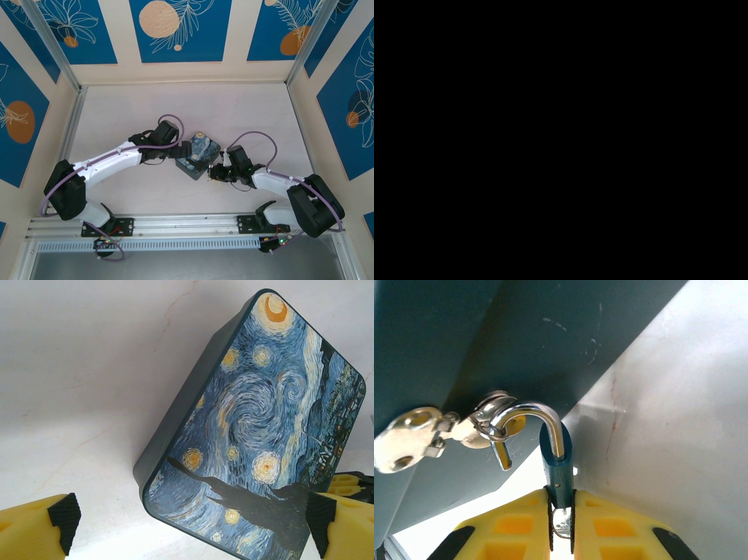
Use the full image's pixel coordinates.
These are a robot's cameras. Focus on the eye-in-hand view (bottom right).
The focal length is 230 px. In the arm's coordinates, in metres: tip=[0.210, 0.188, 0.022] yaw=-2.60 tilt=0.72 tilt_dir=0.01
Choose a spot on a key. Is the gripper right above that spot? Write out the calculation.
Key: at (562, 520)
Going straight down, the gripper lands at: (562, 502)
Offset right in the image ≈ 0.001 m
Offset up in the image ≈ -0.006 m
Image right, in the arm's axes = (cos(yaw), sin(yaw)) = (cos(-2.60), sin(-2.60)) = (-0.857, -0.516)
Image up, in the arm's axes = (-sin(yaw), cos(yaw)) = (0.516, -0.857)
Move = offset right × image right + offset up × image up = 0.001 × (-0.857, -0.516) + (-0.006) × (0.516, -0.857) = (-0.004, 0.005) m
Target = tip + move = (0.210, 0.188) + (-0.004, 0.005) = (0.206, 0.193) m
Distance to move = √((-0.004)² + 0.005²) = 0.006 m
Lined up (within 0.02 m)? 0.006 < 0.02, so yes
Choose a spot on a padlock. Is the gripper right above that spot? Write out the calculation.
Padlock: at (556, 461)
Going straight down, the gripper lands at: (562, 502)
Offset right in the image ≈ 0.009 m (measured in the arm's xy plane; from this camera angle, the point appears left of the landing spot)
Offset up in the image ≈ 0.023 m
Image right, in the arm's axes = (cos(yaw), sin(yaw)) = (cos(-2.60), sin(-2.60)) = (-0.857, -0.516)
Image up, in the arm's axes = (-sin(yaw), cos(yaw)) = (0.516, -0.857)
Move = offset right × image right + offset up × image up = 0.009 × (-0.857, -0.516) + 0.023 × (0.516, -0.857) = (0.004, -0.024) m
Target = tip + move = (0.210, 0.188) + (0.004, -0.024) = (0.214, 0.164) m
Distance to move = √(0.004² + (-0.024)²) = 0.024 m
Lined up (within 0.02 m)? 0.024 ≥ 0.02, so no
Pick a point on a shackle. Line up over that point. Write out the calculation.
Shackle: at (532, 411)
Going straight down, the gripper lands at: (562, 502)
Offset right in the image ≈ 0.010 m (measured in the arm's xy plane; from this camera angle, the point appears left of the landing spot)
Offset up in the image ≈ 0.040 m
Image right, in the arm's axes = (cos(yaw), sin(yaw)) = (cos(-2.60), sin(-2.60)) = (-0.857, -0.516)
Image up, in the arm's axes = (-sin(yaw), cos(yaw)) = (0.516, -0.857)
Move = offset right × image right + offset up × image up = 0.010 × (-0.857, -0.516) + 0.040 × (0.516, -0.857) = (0.012, -0.039) m
Target = tip + move = (0.210, 0.188) + (0.012, -0.039) = (0.222, 0.149) m
Distance to move = √(0.012² + (-0.039)²) = 0.041 m
Lined up before moving (within 0.02 m)? 0.041 ≥ 0.02, so no
